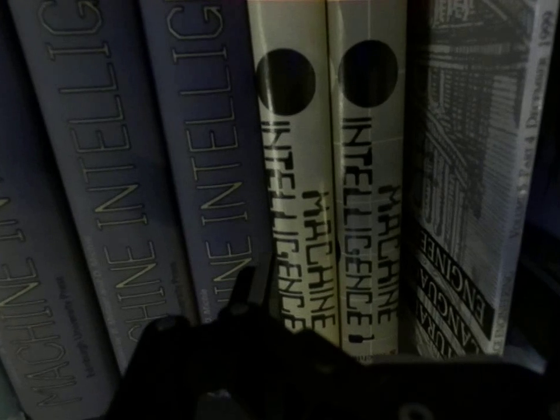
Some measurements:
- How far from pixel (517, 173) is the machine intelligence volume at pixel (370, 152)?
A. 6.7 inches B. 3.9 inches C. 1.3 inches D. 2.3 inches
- D.
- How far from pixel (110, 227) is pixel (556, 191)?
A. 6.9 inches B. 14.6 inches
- A.
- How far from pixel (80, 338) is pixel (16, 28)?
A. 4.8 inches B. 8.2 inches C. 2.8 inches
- A.
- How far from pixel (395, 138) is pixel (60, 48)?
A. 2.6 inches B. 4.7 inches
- B.
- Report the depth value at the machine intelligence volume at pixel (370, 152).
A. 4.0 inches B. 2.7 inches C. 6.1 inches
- C.
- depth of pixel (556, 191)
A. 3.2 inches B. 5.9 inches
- B.
